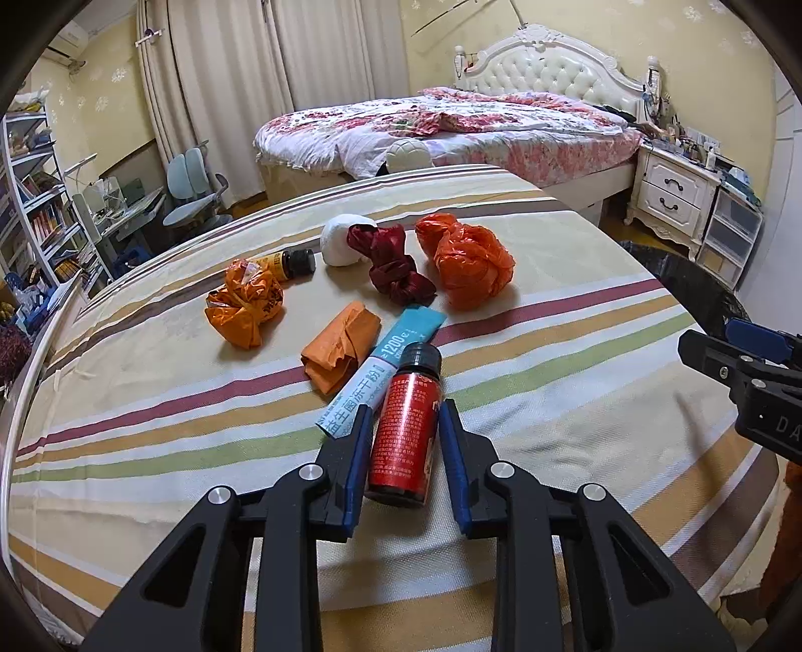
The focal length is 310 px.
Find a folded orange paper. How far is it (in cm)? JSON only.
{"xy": [338, 351], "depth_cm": 14.5}
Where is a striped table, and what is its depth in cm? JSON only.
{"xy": [551, 401], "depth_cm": 13.0}
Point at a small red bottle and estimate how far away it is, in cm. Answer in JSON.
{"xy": [407, 427], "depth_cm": 10.5}
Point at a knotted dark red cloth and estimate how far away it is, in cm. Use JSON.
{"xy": [391, 265], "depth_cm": 17.5}
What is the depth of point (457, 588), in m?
0.08
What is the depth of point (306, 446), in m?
0.13
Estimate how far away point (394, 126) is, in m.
0.61
